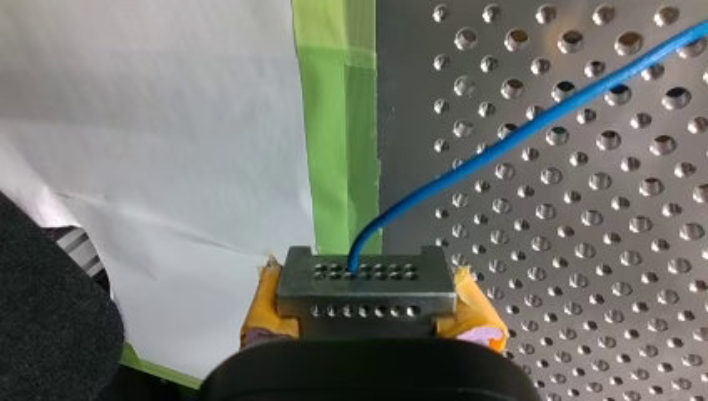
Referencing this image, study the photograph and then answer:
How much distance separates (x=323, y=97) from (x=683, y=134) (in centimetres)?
15.8

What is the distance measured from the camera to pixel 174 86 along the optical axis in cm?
29.7

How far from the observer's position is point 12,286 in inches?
17.43

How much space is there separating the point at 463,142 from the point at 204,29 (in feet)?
0.477

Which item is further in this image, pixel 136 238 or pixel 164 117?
pixel 136 238

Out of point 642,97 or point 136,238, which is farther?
point 136,238

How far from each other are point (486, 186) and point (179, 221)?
0.239 metres

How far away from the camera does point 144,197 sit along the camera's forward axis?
38.5cm

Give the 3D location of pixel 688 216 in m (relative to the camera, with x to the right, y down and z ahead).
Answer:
(0.143, 0.001, 0.217)

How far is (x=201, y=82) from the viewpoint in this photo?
0.286 m

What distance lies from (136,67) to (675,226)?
0.298 metres

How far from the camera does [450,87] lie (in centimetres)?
22.3

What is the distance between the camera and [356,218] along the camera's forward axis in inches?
11.51

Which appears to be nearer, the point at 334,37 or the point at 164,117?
the point at 334,37

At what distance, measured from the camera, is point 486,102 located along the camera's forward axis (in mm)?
221

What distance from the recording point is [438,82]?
224 millimetres

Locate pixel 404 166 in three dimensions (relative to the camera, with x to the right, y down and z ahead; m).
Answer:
(0.025, -0.025, 0.258)
